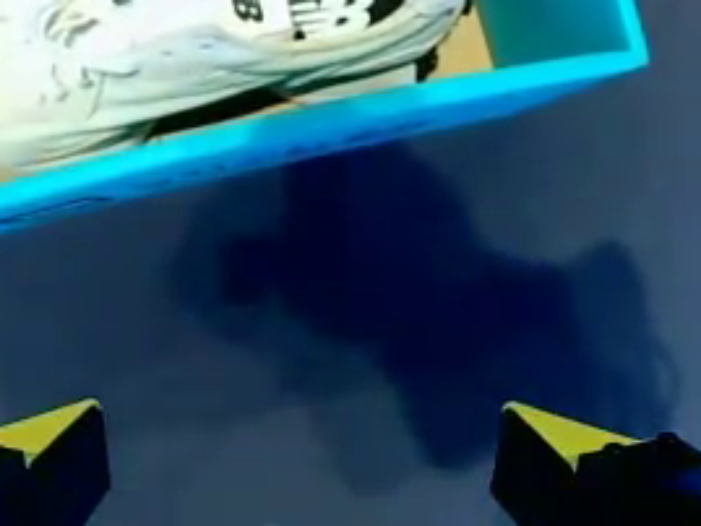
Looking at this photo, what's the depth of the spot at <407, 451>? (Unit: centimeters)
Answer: about 34.6 cm
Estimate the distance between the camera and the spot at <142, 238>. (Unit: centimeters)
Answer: about 30.5 cm
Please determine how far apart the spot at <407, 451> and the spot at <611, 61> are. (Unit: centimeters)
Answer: about 26.3 cm
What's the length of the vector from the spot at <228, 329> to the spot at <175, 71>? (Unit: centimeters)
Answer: about 16.5 cm
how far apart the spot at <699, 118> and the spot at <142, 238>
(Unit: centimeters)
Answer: about 41.4 cm
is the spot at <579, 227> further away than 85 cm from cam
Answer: no
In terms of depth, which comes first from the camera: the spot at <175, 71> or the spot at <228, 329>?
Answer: the spot at <175, 71>
